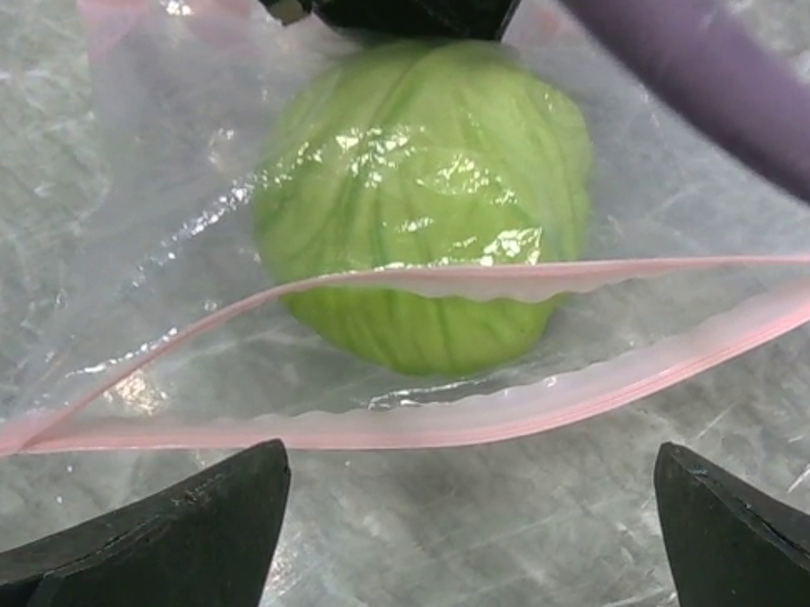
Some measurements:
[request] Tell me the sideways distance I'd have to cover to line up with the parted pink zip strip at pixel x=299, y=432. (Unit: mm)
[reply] Around 61 mm to the left.
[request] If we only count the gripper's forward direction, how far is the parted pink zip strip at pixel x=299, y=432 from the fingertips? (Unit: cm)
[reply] Roughly 4.9 cm ahead of the tips.
